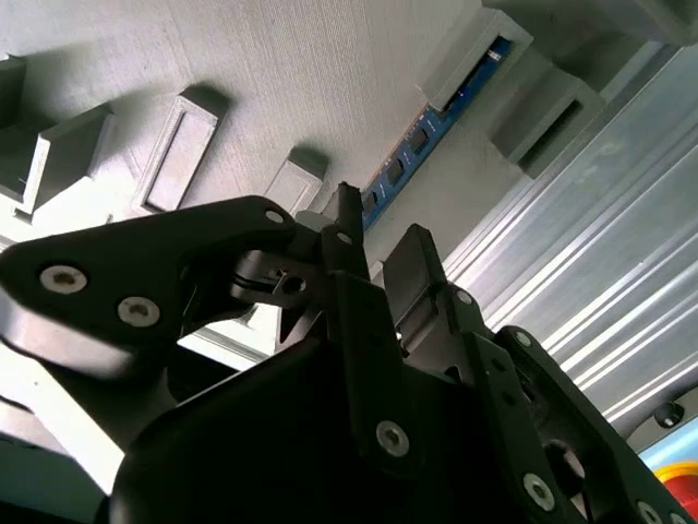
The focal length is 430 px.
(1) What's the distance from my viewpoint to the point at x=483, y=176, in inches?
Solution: I'd estimate 7 in.
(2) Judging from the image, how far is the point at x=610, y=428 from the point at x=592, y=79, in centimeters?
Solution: roughly 13 cm
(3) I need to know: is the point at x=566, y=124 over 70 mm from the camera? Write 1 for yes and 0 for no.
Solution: 1
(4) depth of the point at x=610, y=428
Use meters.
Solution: Looks like 0.10 m.
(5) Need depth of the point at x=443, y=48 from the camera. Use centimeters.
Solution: The camera is 16 cm from the point at x=443, y=48.
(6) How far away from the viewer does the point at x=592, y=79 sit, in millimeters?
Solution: Around 166 mm.
